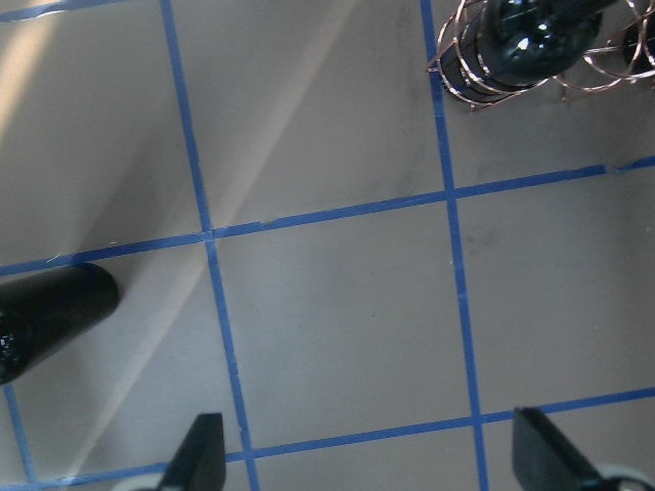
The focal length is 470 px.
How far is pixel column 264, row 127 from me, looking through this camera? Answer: approximately 46.0 centimeters
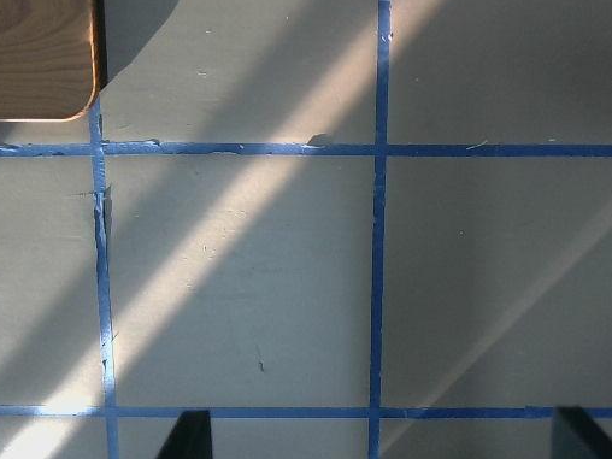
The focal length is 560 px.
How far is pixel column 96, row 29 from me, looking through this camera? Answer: approximately 45.9 centimeters
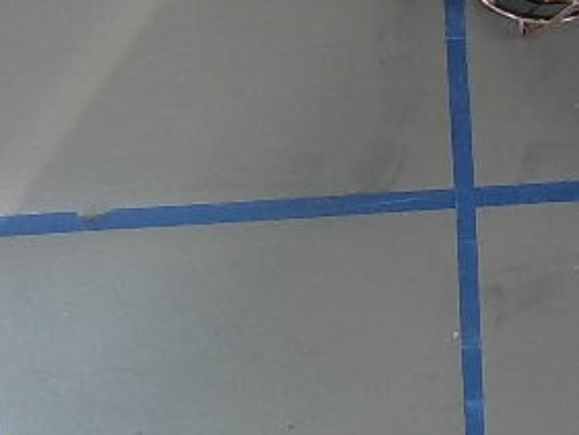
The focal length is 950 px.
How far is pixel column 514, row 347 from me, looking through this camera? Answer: approximately 46.5 centimeters
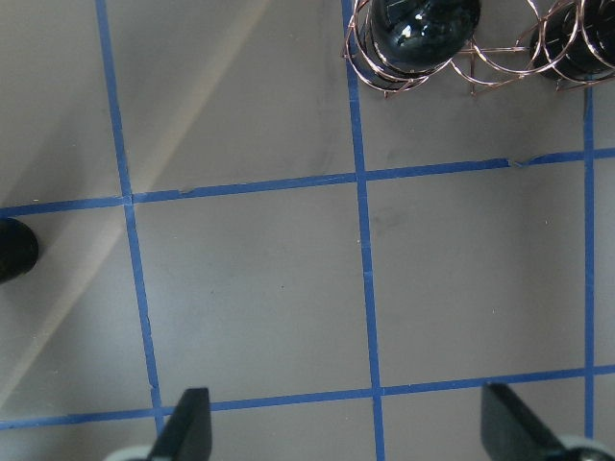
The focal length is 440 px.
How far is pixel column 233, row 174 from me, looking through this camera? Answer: approximately 46.0 centimeters
